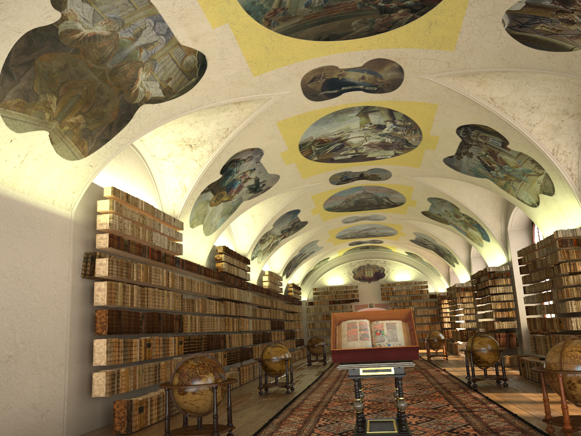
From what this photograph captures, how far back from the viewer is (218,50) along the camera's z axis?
9.66 m

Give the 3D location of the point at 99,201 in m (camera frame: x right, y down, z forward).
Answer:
(-3.87, -0.53, 10.18)

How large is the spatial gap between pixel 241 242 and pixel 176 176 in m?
8.26

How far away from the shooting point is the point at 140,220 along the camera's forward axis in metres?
11.3

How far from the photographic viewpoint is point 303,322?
38.4 m

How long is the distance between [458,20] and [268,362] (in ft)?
32.6

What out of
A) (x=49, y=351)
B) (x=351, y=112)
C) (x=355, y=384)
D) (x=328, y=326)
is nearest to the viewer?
(x=355, y=384)

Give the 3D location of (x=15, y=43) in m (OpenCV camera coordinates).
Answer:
(-3.80, -2.54, 6.95)

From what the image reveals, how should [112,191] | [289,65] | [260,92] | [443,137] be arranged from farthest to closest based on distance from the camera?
[443,137] > [260,92] > [289,65] > [112,191]

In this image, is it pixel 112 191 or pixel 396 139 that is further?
pixel 396 139

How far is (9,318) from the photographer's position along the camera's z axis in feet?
25.5

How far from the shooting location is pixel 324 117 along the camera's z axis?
13.9m

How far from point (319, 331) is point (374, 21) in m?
29.9

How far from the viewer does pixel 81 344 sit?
9784 mm

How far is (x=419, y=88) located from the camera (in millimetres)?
12224

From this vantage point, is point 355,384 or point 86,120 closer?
point 355,384

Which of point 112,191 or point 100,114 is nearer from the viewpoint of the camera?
point 100,114

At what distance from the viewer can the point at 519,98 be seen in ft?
38.6

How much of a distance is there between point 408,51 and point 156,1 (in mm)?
5381

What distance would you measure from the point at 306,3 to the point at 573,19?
14.7 ft

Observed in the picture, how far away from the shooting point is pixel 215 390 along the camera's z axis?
7824mm

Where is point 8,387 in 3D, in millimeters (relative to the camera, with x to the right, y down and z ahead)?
(-4279, 2420, 7641)

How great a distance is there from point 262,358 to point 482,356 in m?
6.05
